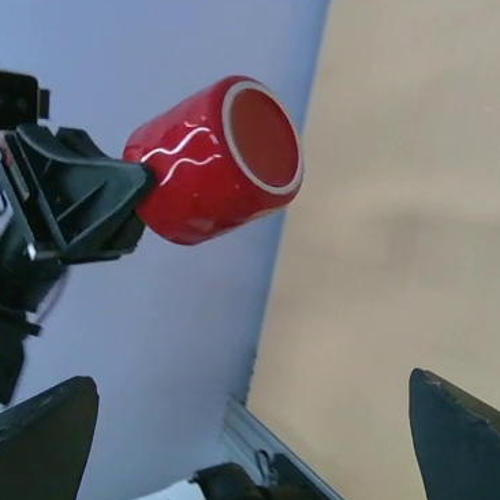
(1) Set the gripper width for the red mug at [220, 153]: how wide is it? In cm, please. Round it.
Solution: Around 10 centimetres
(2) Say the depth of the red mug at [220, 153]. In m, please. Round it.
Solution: Around 0.30 metres
